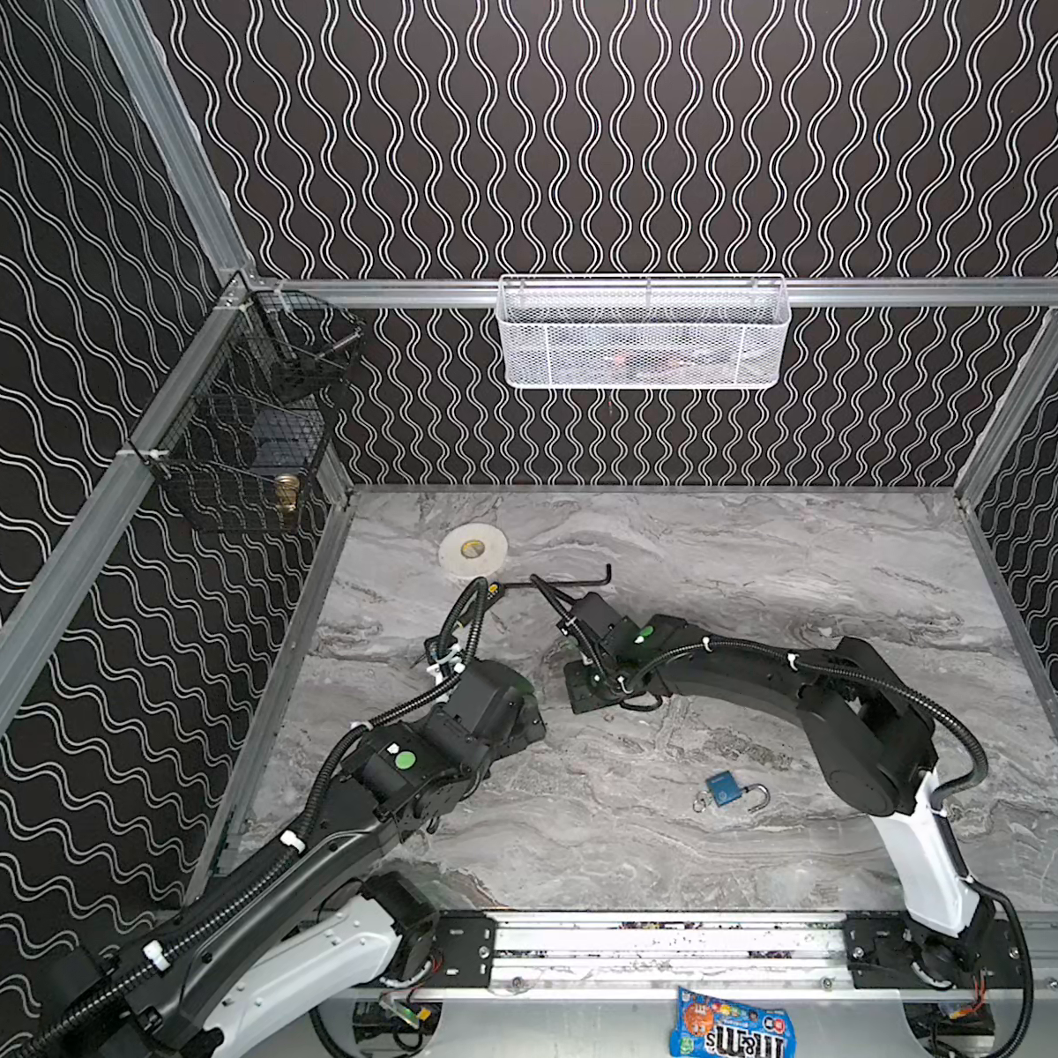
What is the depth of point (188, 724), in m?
0.829
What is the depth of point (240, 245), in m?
0.895
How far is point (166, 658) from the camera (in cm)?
79.7
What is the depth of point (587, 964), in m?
0.754
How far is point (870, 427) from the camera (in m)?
1.166
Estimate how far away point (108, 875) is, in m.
0.708
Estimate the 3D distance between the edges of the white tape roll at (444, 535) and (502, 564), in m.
0.118
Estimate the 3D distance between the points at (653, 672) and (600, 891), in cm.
32.1
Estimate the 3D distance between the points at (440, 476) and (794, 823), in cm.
85.0
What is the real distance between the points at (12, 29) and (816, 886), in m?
1.195
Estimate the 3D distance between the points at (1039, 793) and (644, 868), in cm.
53.3
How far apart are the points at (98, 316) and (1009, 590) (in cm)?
133.9
